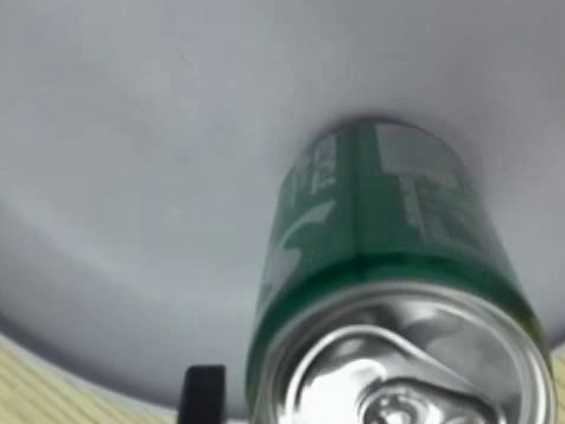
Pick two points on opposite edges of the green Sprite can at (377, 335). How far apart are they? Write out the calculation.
Physical span ≈ 5.0 cm
Edges: (247, 397), (511, 273)
Span in pixels = √((511 - 247)² + (397 - 273)²) = 292 px
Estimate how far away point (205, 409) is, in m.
0.140
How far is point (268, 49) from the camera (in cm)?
22.9
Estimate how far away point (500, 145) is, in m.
0.232
